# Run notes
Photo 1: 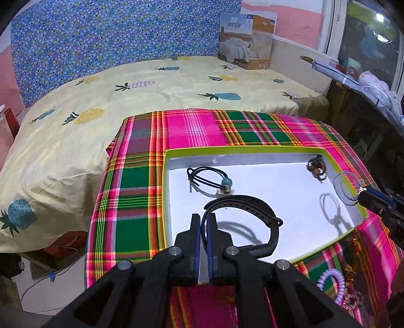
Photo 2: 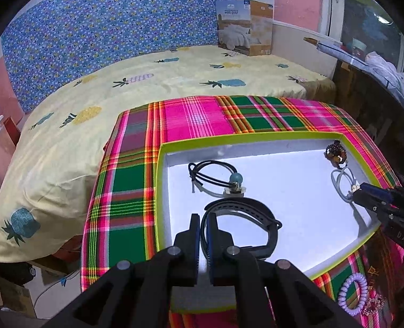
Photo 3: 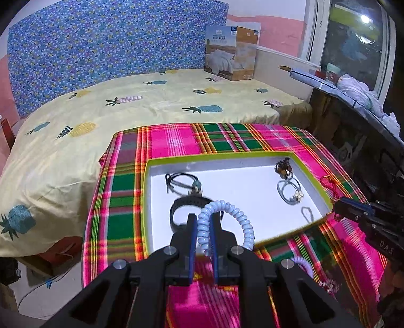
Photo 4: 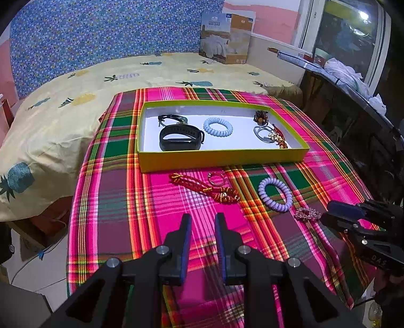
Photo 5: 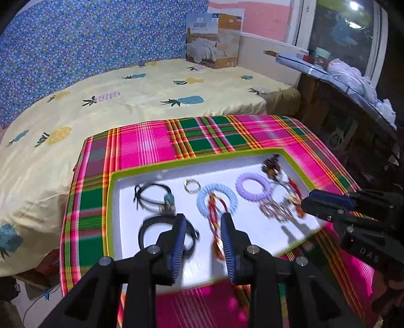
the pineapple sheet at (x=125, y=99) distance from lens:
628 mm.
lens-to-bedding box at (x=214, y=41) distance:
1034 mm.
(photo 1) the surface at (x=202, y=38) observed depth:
1146 mm.
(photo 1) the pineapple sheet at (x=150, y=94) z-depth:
601 mm.
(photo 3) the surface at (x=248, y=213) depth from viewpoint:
218 mm.
